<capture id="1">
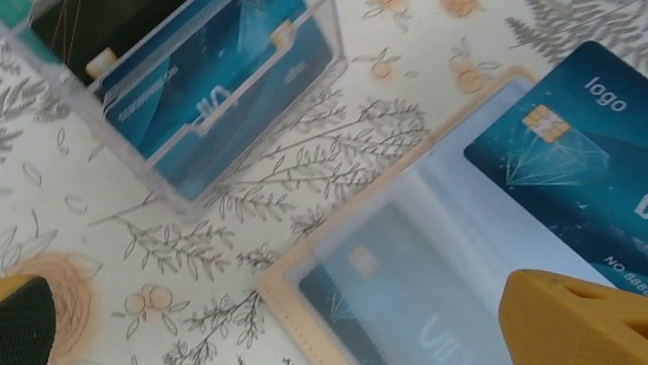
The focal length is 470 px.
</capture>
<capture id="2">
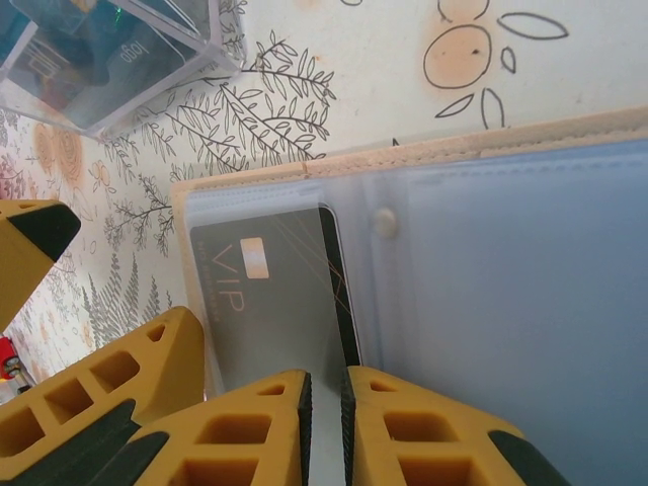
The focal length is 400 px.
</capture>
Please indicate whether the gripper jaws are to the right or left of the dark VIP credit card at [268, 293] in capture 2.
right
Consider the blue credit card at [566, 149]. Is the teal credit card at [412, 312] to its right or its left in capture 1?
left
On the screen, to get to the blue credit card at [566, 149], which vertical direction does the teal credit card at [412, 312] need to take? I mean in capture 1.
up
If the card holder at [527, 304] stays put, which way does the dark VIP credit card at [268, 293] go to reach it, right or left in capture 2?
right
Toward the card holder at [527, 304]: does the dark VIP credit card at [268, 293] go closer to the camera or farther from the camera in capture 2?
closer
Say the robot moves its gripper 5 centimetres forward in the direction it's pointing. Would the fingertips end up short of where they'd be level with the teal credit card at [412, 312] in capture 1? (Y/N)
Y.
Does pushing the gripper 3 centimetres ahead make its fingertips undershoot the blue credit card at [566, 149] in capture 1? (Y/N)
Y.
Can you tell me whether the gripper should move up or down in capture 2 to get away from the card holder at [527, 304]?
down
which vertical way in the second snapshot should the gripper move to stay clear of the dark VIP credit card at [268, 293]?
down
